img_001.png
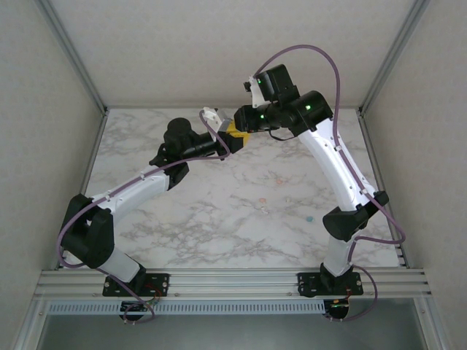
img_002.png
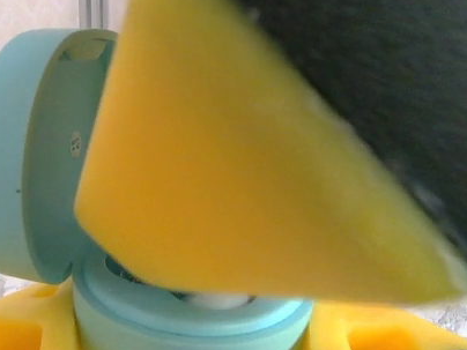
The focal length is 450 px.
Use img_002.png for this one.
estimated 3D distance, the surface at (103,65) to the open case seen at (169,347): 6.0 centimeters
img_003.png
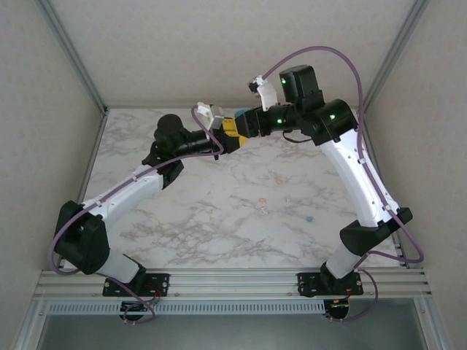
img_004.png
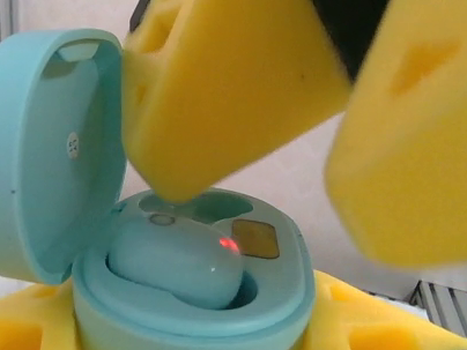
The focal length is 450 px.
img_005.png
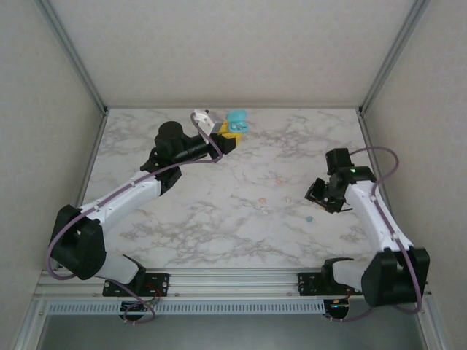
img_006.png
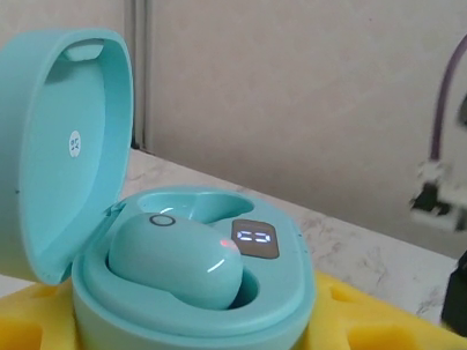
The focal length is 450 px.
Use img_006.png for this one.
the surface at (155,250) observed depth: 6.5 centimeters
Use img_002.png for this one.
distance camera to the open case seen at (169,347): 5.8 centimeters
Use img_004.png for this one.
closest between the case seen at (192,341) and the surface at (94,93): the case seen at (192,341)
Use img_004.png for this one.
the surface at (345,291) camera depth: 8.0 centimeters
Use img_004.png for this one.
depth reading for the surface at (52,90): 7.1 centimeters
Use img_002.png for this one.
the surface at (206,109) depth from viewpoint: 3.4 centimeters
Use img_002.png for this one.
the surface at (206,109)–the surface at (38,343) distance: 5.2 centimeters
